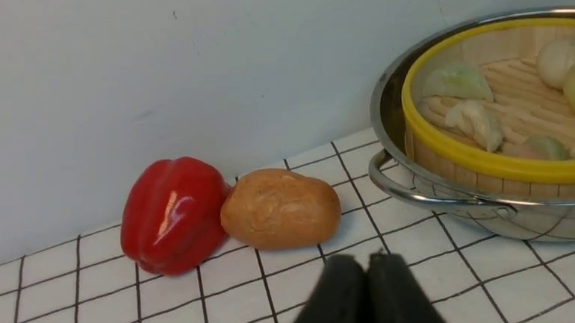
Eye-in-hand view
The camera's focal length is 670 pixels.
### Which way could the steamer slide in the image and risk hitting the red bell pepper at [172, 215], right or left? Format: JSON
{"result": "left"}

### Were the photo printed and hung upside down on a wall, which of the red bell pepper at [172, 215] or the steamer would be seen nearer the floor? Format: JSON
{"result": "the steamer"}

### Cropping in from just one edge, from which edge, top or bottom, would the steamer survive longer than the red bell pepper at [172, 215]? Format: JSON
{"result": "bottom"}

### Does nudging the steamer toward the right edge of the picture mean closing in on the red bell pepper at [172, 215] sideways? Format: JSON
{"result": "no"}

